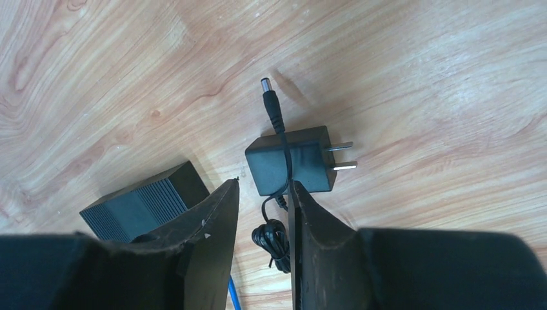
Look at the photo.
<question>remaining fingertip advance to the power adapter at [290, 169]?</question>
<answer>1.4 centimetres</answer>
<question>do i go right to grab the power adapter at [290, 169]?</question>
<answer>Yep</answer>
